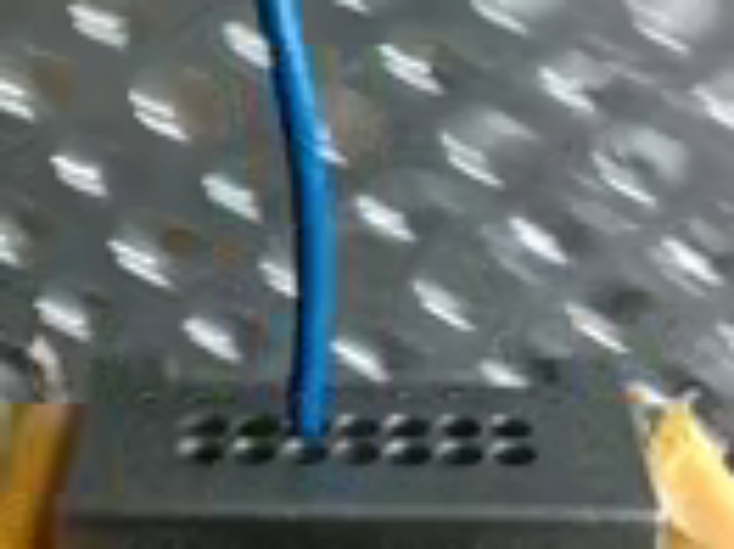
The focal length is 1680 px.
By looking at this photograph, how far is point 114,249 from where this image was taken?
0.723 ft

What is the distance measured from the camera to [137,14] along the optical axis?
0.211m

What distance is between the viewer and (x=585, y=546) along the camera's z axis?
4.47 inches

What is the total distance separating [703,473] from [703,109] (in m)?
0.093

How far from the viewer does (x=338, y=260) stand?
0.219 meters

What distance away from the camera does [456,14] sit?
209 mm

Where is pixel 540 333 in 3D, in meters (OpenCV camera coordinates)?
(0.023, 0.008, 0.221)

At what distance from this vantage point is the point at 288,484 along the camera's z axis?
0.116 metres

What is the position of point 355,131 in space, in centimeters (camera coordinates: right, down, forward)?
(-0.1, -1.8, 21.4)

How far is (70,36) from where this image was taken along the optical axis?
0.697ft

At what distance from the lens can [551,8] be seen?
8.21 inches

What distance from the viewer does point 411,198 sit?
0.711 feet

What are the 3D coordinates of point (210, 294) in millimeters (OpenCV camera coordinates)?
(-21, 3, 222)
